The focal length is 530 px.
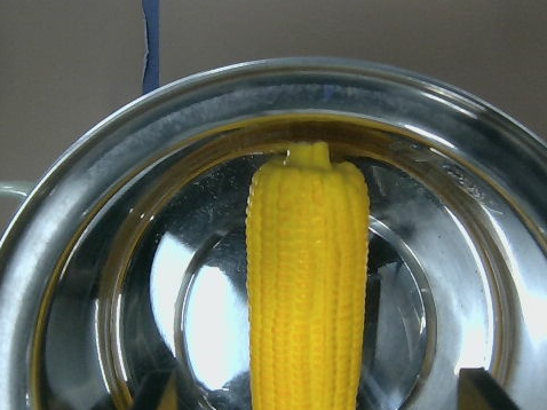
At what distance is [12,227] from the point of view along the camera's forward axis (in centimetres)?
17.7

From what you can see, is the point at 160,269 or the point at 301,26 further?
the point at 301,26

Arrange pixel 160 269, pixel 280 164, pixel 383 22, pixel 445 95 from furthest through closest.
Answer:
pixel 383 22 → pixel 160 269 → pixel 280 164 → pixel 445 95

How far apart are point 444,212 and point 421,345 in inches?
2.88

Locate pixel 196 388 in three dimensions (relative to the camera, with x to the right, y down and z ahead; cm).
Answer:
(-4.0, 9.6, 28.0)

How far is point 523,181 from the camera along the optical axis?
180 millimetres

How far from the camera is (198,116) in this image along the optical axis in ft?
0.59

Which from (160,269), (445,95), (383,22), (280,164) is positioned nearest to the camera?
(445,95)

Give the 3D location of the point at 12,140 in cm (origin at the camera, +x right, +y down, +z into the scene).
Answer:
(-15.2, -3.8, 30.9)

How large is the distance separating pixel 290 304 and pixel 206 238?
2.74 inches

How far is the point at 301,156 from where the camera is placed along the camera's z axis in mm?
216

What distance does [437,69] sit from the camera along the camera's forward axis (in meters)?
0.30

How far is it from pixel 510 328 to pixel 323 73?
141 millimetres

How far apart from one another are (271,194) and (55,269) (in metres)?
0.09

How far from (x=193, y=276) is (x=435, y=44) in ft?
0.60

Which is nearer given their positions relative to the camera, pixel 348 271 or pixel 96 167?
pixel 96 167

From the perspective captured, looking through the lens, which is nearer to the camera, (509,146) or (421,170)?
(509,146)

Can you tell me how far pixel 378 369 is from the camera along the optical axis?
0.28 m

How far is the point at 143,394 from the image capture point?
0.14 metres

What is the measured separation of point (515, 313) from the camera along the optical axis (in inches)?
8.94

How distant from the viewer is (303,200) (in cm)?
21.3

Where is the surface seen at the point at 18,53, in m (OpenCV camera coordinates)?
(-0.146, -0.087, 0.304)

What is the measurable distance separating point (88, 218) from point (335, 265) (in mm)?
97
